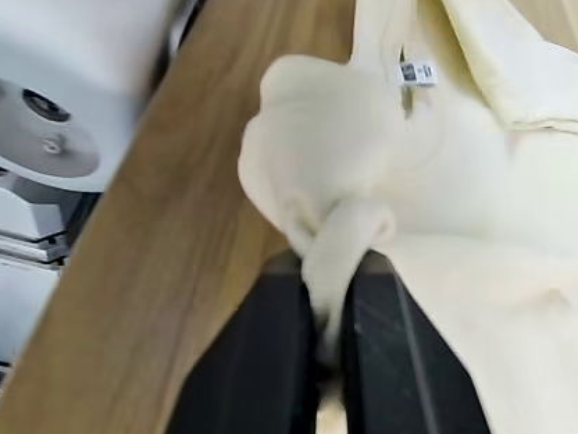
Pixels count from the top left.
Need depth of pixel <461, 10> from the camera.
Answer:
approx. 22cm
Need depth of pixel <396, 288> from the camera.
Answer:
approx. 7cm
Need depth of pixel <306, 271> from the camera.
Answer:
approx. 7cm
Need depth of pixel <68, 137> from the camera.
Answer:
approx. 19cm
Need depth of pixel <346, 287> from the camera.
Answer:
approx. 7cm
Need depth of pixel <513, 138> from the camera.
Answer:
approx. 21cm
